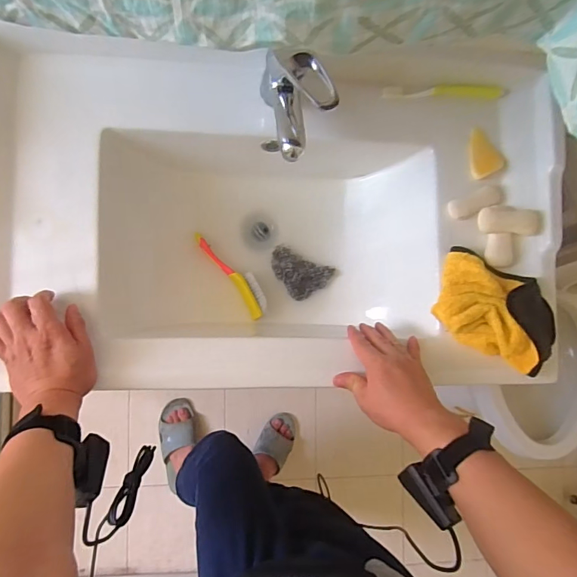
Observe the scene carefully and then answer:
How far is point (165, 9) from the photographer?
0.274 m

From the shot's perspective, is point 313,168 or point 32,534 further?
point 313,168

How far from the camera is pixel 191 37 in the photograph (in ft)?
0.948

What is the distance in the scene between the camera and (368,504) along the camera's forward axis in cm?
136.5

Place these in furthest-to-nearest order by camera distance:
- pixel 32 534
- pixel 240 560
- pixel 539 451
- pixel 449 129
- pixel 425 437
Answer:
1. pixel 539 451
2. pixel 449 129
3. pixel 240 560
4. pixel 425 437
5. pixel 32 534

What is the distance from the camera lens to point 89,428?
1.225m

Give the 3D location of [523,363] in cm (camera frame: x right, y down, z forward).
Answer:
(31.8, 10.5, 61.3)

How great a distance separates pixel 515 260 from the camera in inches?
25.82

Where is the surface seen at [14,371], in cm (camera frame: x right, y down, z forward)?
(-32.2, 9.7, 47.1)

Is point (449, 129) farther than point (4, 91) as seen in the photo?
Yes

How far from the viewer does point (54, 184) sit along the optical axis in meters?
0.541

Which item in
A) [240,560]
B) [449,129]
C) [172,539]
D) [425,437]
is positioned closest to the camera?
[425,437]

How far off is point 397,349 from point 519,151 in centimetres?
35.1

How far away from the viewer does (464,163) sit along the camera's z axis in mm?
663

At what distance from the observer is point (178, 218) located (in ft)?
2.193

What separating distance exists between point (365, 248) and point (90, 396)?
3.199 feet

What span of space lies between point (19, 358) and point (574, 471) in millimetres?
1777

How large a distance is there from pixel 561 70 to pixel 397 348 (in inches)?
13.87

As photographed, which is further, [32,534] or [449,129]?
[449,129]

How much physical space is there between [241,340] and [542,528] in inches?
15.30

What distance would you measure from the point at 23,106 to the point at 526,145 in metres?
0.688

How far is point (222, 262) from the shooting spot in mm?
694

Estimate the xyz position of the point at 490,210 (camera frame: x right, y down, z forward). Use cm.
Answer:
(28.0, -10.8, 63.7)
